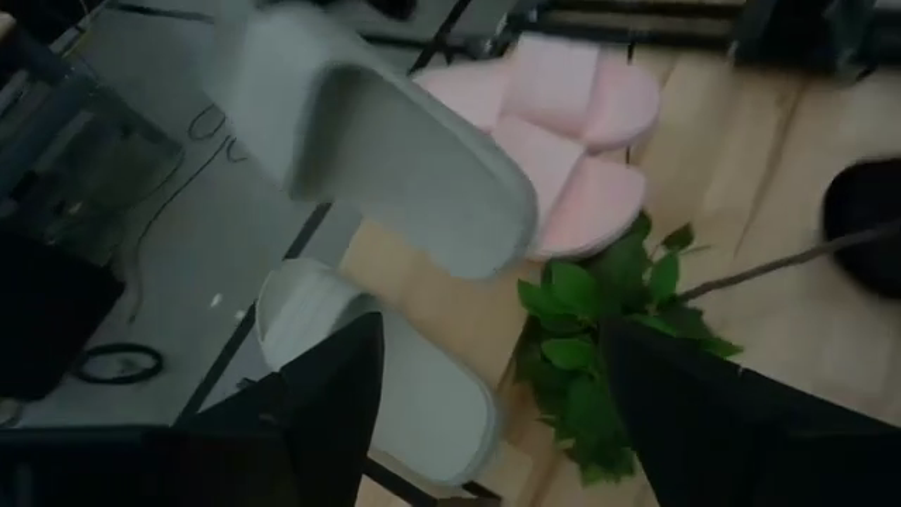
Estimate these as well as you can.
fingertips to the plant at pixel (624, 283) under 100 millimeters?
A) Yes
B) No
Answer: B
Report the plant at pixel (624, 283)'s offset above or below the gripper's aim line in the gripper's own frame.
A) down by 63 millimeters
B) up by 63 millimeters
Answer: A
